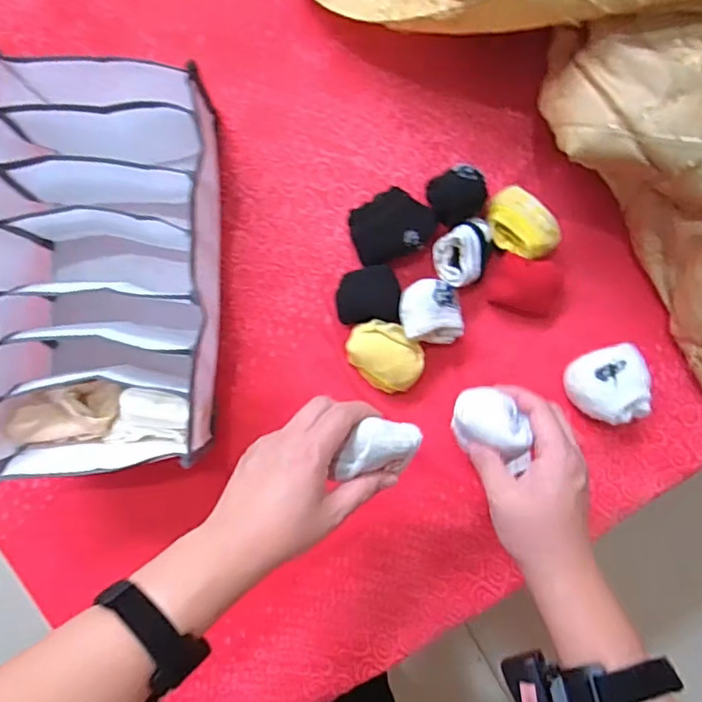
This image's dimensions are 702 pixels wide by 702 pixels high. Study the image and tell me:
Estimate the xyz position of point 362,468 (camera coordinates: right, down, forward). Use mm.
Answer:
(9, 90, 442)

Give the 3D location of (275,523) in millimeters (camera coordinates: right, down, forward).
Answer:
(-53, 120, 402)

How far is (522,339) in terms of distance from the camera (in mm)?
645

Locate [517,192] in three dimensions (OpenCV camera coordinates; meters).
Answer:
(0.175, -0.167, 0.606)

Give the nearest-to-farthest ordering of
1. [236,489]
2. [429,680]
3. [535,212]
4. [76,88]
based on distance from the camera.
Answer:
[236,489] < [76,88] < [535,212] < [429,680]

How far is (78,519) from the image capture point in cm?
60.3

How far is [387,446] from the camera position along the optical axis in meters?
0.433

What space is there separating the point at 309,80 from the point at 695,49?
1.182 feet

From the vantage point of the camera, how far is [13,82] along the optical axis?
0.501 metres

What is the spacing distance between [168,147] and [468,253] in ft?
1.080

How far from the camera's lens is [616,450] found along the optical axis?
2.118ft

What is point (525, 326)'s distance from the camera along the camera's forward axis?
0.643 m

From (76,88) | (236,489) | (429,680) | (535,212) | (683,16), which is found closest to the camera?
(236,489)

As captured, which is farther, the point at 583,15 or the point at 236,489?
the point at 583,15

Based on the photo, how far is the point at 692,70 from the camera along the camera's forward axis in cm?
47.5

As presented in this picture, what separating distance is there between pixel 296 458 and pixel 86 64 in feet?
1.349

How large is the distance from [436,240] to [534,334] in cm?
15.7

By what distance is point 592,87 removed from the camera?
510mm

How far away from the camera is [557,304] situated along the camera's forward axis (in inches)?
25.05

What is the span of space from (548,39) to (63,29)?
0.514 metres

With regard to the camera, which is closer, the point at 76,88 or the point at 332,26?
the point at 76,88

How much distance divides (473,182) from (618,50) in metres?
0.164

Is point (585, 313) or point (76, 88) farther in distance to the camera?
point (585, 313)
